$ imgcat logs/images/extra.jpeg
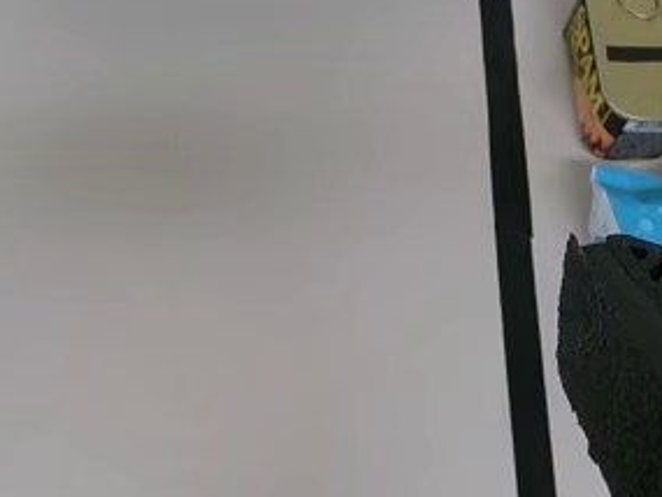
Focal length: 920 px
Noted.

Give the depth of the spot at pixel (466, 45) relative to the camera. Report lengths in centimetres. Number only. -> 51.9
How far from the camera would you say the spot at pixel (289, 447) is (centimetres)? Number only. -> 43.2
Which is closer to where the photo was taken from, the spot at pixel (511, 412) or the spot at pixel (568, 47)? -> spot at pixel (511, 412)
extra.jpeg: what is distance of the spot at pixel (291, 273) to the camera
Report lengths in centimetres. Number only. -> 46.4
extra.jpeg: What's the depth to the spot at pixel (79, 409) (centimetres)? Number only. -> 43.4
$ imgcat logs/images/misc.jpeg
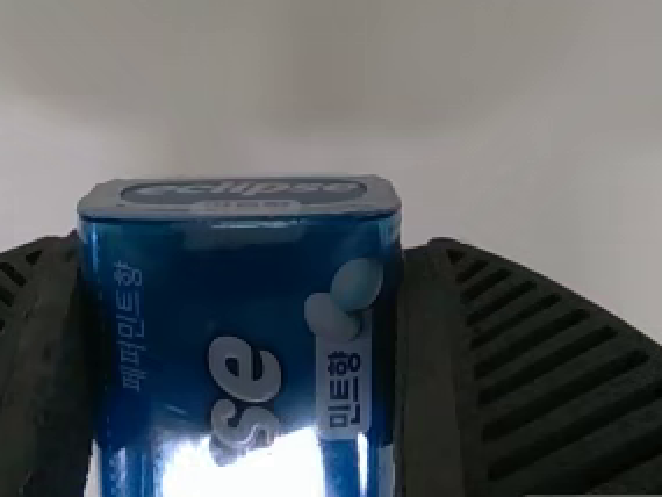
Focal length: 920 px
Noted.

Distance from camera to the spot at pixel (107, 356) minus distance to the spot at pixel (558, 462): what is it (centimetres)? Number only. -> 3.2
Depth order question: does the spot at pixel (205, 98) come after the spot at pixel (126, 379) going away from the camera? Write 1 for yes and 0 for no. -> 1
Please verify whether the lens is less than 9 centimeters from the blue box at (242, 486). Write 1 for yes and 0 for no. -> 0
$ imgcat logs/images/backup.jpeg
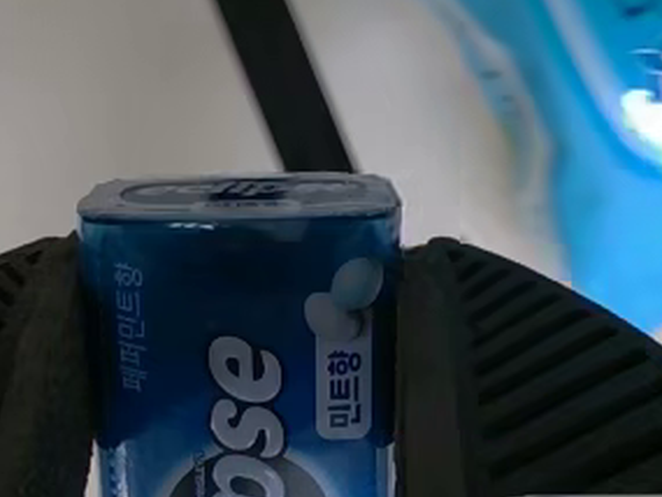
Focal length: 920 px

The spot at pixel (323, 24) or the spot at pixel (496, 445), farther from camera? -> spot at pixel (323, 24)
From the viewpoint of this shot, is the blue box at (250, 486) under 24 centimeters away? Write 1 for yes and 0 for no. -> 1
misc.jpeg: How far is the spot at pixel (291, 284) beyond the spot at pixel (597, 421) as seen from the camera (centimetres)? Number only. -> 2.3
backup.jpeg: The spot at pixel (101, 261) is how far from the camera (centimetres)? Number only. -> 10.7
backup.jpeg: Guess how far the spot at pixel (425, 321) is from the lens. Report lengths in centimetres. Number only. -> 10.0
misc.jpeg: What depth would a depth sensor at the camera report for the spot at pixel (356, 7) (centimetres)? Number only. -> 17.0
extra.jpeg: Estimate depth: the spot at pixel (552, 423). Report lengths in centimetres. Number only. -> 44.0
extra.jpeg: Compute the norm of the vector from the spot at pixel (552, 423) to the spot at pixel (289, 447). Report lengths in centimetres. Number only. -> 12.5
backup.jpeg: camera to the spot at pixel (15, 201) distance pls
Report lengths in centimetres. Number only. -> 24.4
